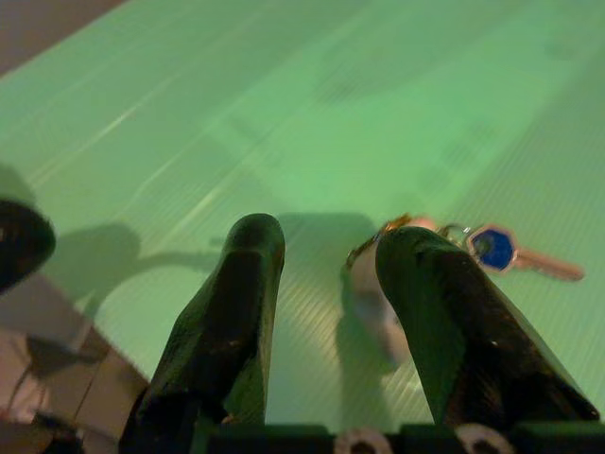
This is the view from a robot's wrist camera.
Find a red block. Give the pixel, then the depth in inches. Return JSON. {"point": null, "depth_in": null}
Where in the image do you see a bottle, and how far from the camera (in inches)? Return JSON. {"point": null, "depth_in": null}
